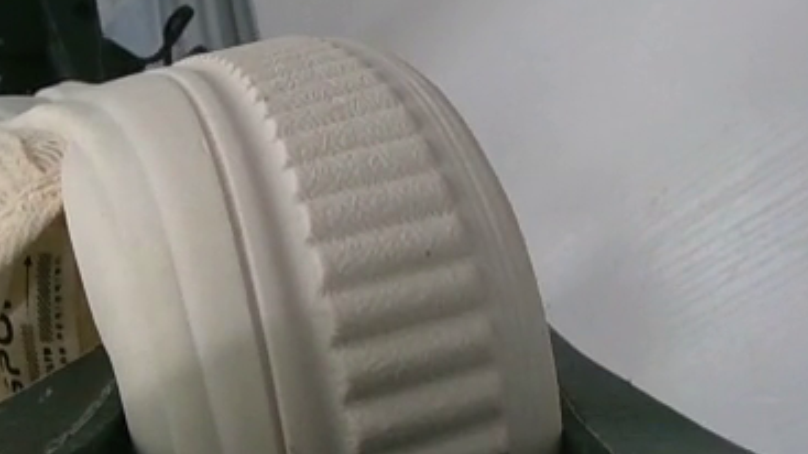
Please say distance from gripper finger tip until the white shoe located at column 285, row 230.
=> Looks like 0.065 m.
